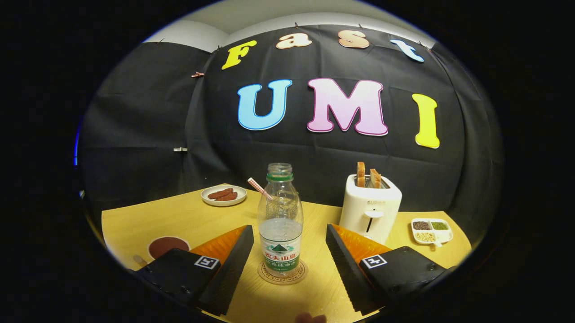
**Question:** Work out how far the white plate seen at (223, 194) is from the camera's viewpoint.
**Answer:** 55.8 cm

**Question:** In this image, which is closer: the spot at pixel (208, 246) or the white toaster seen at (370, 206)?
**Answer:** the spot at pixel (208, 246)

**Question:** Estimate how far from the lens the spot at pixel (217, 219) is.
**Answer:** 38.7 cm

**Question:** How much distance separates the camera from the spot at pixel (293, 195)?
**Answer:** 15.3 cm

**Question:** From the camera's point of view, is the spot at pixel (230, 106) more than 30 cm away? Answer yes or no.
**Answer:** yes

